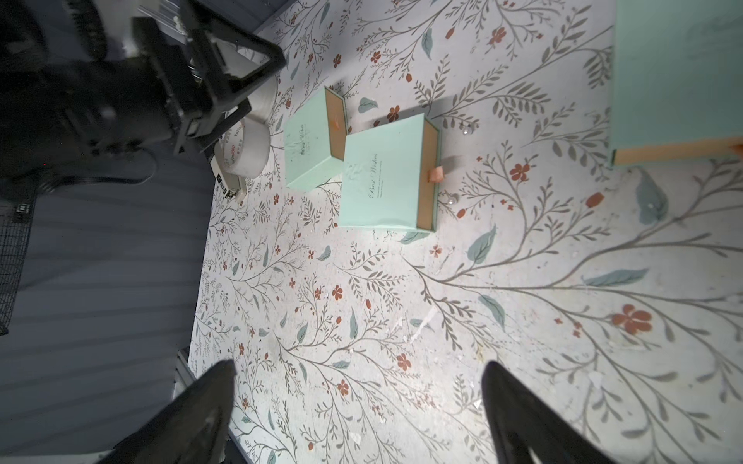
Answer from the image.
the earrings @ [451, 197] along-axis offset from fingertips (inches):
6
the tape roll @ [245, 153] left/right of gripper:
left
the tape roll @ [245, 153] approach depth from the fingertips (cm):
37
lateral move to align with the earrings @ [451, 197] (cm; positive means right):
8
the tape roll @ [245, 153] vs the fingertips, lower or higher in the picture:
higher
